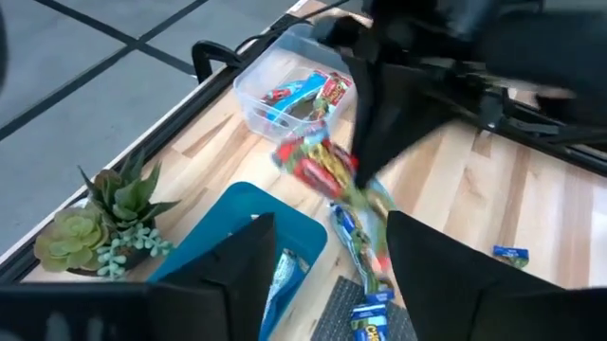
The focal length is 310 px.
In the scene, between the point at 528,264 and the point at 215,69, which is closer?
the point at 528,264

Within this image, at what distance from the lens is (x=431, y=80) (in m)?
0.148

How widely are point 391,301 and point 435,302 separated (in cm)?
31.0

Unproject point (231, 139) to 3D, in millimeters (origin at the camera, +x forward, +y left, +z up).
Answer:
(473, 113, 52)

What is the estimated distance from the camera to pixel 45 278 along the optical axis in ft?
1.141

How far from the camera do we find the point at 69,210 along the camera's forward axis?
314 mm

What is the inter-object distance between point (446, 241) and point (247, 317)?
0.054 meters

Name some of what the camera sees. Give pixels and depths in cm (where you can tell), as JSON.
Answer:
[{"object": "blue bar", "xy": [283, 271], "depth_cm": 33.7}, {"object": "blue tray", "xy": [248, 213]}]

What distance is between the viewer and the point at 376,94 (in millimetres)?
186

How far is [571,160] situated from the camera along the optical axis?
1.561ft

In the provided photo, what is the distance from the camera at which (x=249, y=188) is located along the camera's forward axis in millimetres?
358

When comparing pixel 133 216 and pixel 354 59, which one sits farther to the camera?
pixel 133 216

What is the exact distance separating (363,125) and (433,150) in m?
0.335

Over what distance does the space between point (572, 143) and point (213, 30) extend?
210.1 cm

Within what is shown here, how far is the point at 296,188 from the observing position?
431 millimetres

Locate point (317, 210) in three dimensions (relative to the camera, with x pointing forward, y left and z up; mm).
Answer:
(414, -16, -50)

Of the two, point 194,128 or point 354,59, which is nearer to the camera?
point 354,59

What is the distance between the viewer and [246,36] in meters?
2.029
